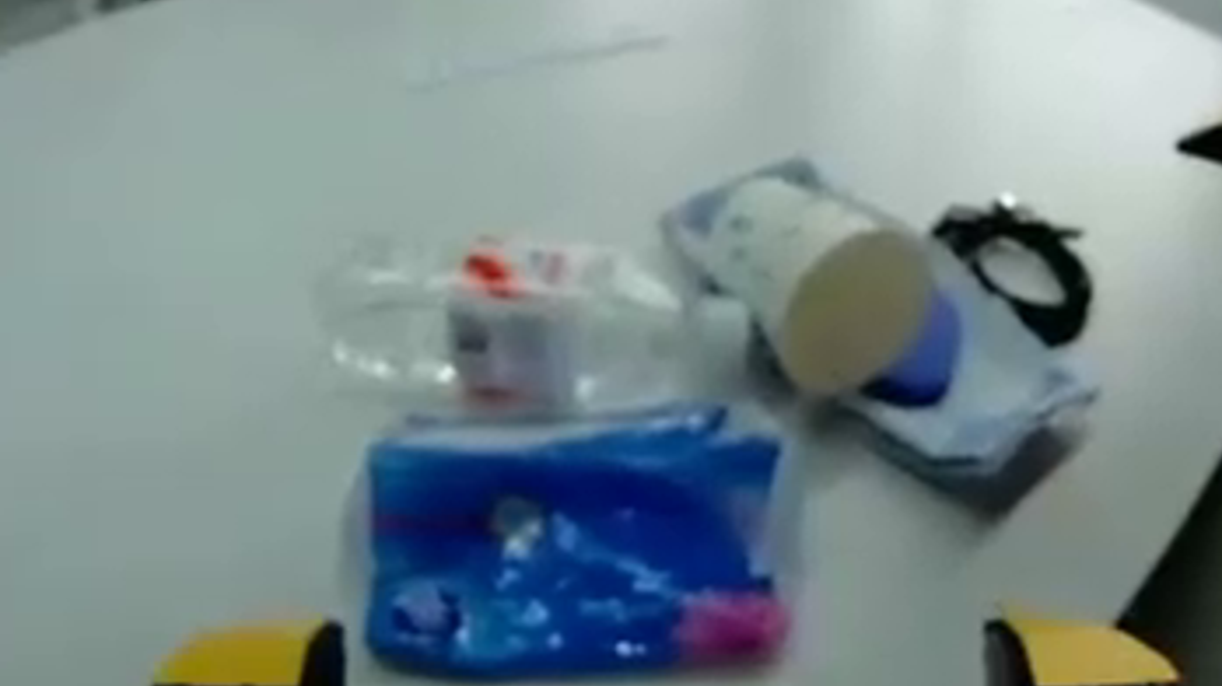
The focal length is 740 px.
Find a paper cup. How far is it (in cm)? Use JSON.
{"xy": [835, 281], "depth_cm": 26.4}
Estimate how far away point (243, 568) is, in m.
0.22
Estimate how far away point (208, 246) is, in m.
0.36
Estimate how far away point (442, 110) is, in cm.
51.7
